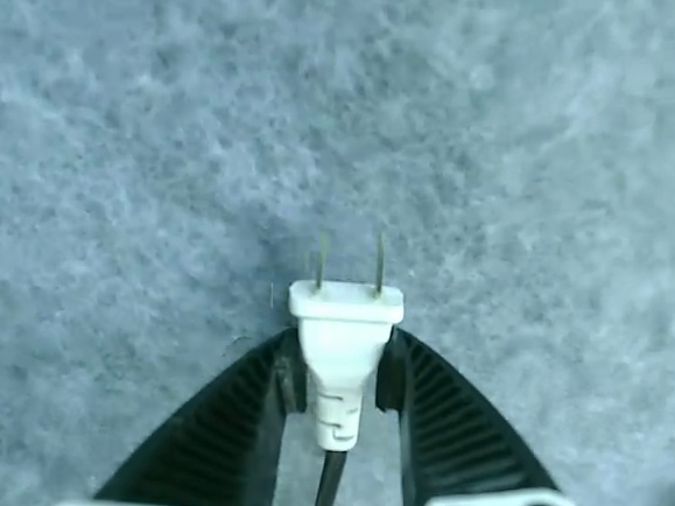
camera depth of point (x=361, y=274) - 12.1 cm
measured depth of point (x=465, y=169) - 11.4 cm
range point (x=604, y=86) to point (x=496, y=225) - 3.6 cm
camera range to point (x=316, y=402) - 12.0 cm
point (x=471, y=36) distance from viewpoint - 10.6 cm
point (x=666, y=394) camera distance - 13.3 cm
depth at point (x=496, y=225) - 11.8 cm
